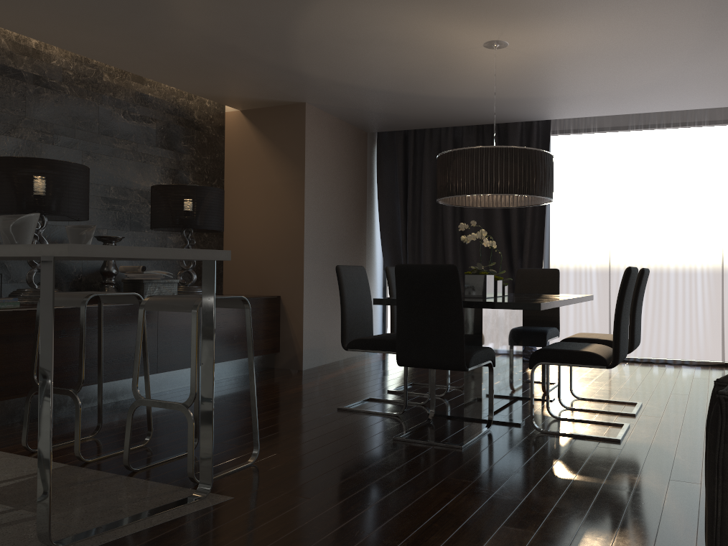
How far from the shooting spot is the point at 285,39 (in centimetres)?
438

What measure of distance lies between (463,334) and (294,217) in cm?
310

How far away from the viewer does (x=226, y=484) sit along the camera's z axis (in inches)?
111

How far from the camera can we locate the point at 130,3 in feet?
12.8

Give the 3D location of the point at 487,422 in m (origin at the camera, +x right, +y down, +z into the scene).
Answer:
(0.73, 0.88, 3.70)

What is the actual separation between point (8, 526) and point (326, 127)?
15.3 feet

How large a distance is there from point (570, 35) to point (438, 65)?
3.50 ft

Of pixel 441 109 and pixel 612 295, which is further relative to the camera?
pixel 612 295

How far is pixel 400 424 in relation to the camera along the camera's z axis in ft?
12.5

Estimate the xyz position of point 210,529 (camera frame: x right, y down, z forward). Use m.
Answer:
(-0.54, 0.91, 2.32)

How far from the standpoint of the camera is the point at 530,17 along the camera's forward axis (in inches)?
149

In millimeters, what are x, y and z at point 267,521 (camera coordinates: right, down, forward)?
(-351, 911, 2384)

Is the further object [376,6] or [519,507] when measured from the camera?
[376,6]

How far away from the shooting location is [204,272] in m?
2.68

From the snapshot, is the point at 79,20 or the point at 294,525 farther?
the point at 79,20

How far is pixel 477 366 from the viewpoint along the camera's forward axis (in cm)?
345

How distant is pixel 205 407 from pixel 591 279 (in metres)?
4.92

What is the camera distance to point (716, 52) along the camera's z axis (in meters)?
4.22

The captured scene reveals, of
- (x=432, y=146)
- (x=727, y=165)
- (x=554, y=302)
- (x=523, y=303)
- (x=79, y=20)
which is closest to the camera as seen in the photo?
(x=523, y=303)

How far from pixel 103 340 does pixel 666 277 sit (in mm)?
5195

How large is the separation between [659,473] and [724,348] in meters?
3.91

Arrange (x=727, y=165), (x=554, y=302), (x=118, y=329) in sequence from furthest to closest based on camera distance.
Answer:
(x=727, y=165)
(x=118, y=329)
(x=554, y=302)

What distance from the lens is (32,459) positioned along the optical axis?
10.6ft
